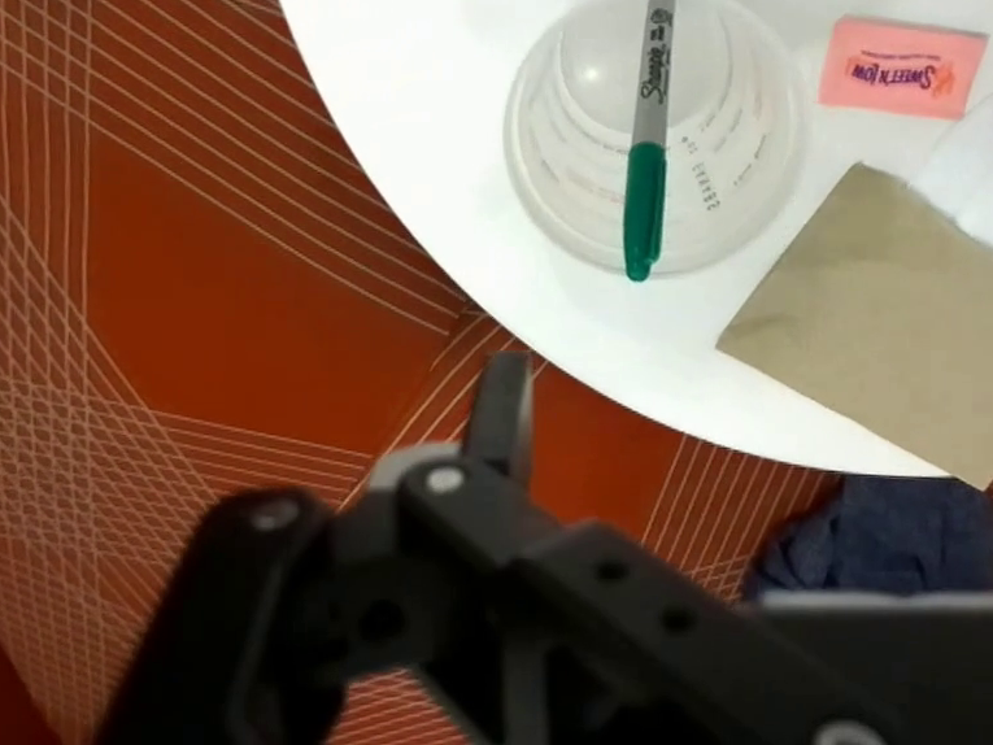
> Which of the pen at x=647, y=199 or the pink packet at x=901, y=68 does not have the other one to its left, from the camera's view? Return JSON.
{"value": "the pen"}
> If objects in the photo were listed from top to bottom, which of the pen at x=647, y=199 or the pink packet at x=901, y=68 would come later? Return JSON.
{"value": "the pen"}
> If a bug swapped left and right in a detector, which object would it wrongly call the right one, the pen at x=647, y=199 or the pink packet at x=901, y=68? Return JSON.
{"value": "the pen"}
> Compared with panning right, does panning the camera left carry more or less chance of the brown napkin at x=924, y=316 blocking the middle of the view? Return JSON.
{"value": "less"}
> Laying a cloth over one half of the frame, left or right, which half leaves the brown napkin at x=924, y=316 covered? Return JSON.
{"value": "right"}
